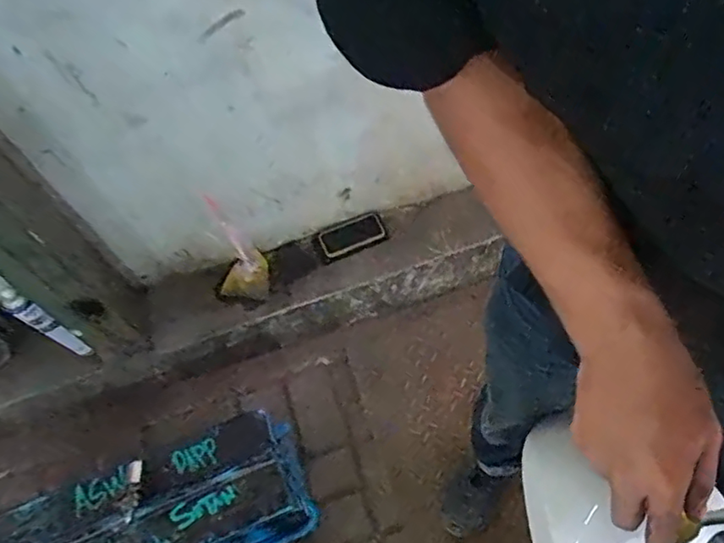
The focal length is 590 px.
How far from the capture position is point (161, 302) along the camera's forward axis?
145.7 cm

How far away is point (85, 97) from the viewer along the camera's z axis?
1.15m

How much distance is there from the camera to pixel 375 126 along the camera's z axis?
1310 millimetres

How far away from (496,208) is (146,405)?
4.081 ft

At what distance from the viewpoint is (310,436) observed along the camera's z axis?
4.482 ft

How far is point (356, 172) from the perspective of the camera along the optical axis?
4.589ft

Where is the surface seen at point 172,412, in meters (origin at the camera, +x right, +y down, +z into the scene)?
(-0.406, 0.325, 1.422)

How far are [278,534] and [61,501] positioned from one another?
388 millimetres

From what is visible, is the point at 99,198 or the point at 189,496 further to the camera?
the point at 99,198

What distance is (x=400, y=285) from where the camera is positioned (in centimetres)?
145.3

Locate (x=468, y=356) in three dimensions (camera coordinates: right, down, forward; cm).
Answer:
(25.5, 20.3, 135.8)

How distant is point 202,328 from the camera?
5.033 feet

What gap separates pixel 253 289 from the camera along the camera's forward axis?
1.45 metres

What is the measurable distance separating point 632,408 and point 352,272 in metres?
1.17

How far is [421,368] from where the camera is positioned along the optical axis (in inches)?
54.55

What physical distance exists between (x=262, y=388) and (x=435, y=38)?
1.24 meters

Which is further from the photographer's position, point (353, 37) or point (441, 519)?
point (441, 519)

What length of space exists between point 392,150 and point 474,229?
0.26m

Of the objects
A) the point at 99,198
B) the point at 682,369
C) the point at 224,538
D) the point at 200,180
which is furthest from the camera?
the point at 200,180

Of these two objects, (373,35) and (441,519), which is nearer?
(373,35)

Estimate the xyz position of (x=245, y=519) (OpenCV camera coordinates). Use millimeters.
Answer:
(-195, 442, 1068)

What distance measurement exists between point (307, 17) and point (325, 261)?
0.54 meters

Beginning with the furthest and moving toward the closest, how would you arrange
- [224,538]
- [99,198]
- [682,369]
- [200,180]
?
[200,180] > [99,198] > [224,538] > [682,369]
